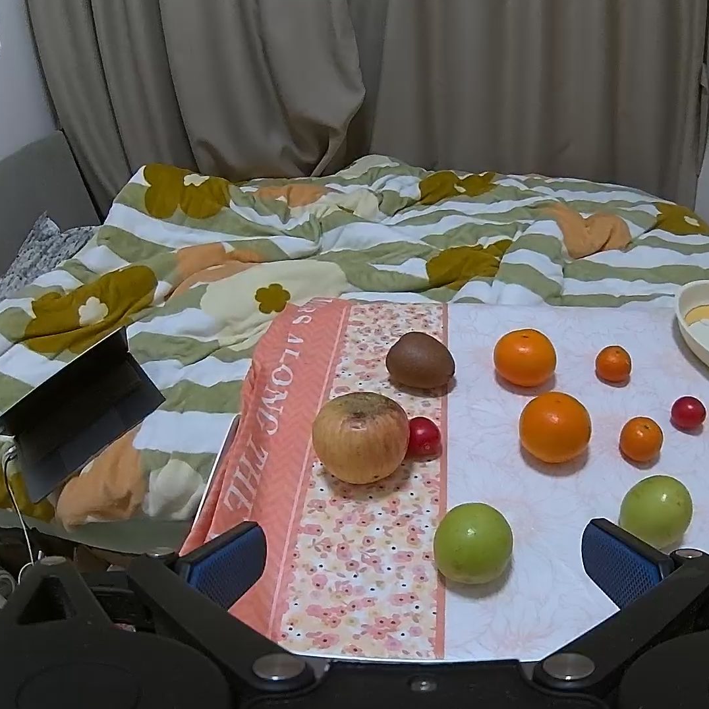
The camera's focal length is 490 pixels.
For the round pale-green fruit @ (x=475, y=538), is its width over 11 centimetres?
No
